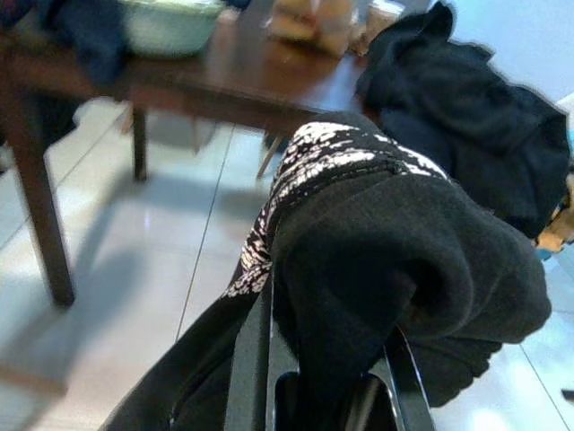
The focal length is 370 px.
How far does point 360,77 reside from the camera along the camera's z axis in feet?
2.35

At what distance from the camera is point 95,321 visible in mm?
901

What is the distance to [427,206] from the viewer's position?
0.06 metres

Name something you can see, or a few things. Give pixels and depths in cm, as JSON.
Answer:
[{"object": "black garment", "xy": [395, 261], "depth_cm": 6.4}]

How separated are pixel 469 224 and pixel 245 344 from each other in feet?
0.15

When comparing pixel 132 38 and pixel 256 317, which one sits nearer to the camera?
pixel 256 317

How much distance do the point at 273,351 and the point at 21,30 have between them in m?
0.69

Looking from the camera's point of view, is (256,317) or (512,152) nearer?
(256,317)

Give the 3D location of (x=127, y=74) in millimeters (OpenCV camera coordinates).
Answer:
(-252, -214, 570)

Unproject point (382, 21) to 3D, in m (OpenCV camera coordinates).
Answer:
(0.228, -0.472, 0.916)

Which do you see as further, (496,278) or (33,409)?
(33,409)

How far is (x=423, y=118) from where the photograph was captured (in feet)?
1.99

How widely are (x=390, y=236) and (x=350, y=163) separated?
0.074ft

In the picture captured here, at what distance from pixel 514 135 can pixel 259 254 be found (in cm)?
58.5

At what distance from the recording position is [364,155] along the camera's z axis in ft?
0.26

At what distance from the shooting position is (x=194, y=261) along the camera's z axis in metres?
1.13

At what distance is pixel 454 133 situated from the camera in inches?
23.26

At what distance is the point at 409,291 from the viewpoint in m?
0.07
